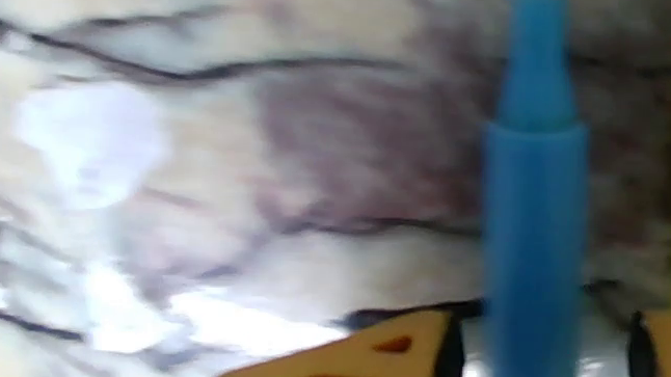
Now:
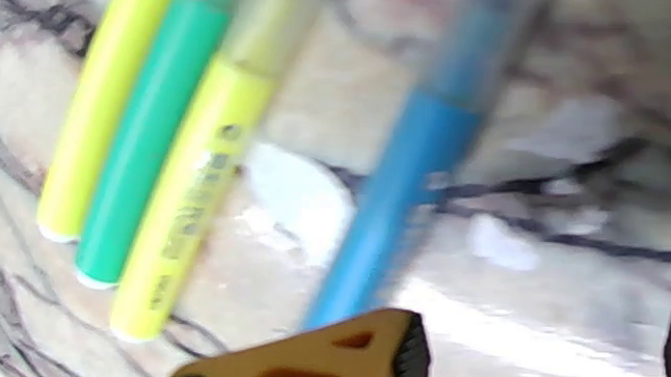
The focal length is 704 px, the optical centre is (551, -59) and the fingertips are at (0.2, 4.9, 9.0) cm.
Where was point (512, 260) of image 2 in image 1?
out of view
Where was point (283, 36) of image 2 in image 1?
out of view
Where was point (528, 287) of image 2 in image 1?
out of view
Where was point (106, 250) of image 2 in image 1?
out of view
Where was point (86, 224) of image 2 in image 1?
out of view
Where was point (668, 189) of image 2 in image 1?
[34, 269]
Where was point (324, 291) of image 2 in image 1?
out of view
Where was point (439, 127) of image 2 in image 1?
out of view
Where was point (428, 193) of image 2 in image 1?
out of view
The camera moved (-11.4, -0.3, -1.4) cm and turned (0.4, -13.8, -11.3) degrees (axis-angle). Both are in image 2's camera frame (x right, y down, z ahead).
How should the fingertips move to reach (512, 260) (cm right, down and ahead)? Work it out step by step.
Same point in image 1: out of view, so can't triangulate
Depth ≈ 13.8 cm
Right of the camera ≈ -0.8 cm
Down from the camera ≈ 6.8 cm
From the fingertips = (right, down, depth) − fingertips = (-0.8, 6.8, 13.8) − (0.2, 4.9, 9.0) = (-1.0, 1.9, 4.8) cm
Between the fingers? no
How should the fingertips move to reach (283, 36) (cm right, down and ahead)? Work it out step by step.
Same point in image 1: out of view, so can't triangulate
Depth ≈ 13.8 cm
Right of the camera ≈ -5.6 cm
Down from the camera ≈ 2.0 cm
From the fingertips = (right, down, depth) − fingertips = (-5.6, 2.0, 13.8) − (0.2, 4.9, 9.0) = (-5.8, -2.9, 4.8) cm
Between the fingers? no
